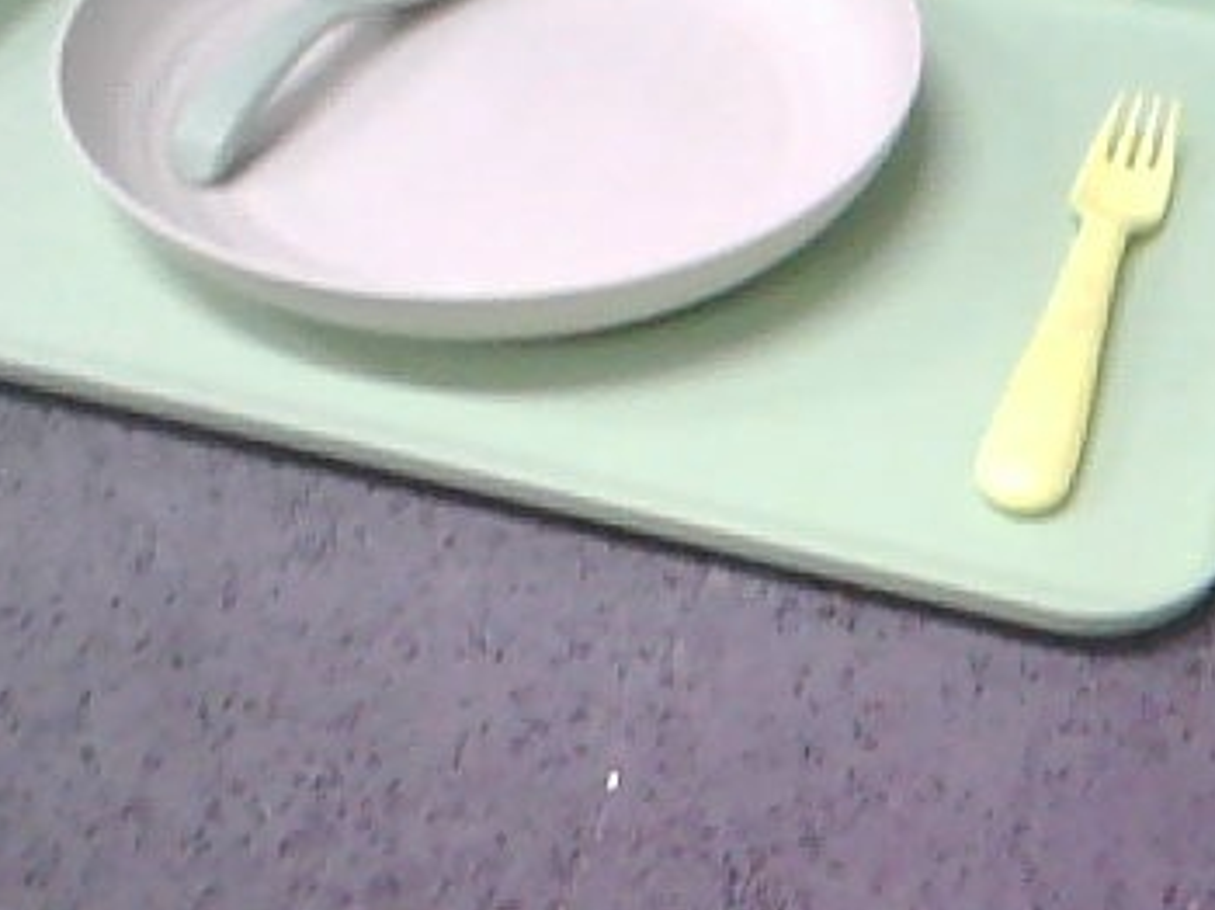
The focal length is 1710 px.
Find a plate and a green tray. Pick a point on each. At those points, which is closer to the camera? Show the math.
Plate: at (671, 67), depth ≈ 49.5 cm
Green tray: at (796, 422), depth ≈ 40.6 cm
Comparison: 40.6 < 49.5
Answer: green tray
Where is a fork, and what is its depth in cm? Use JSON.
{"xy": [1119, 196], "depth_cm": 46.4}
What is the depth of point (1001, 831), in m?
0.335
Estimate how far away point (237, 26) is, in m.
0.490
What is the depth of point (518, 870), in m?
0.326
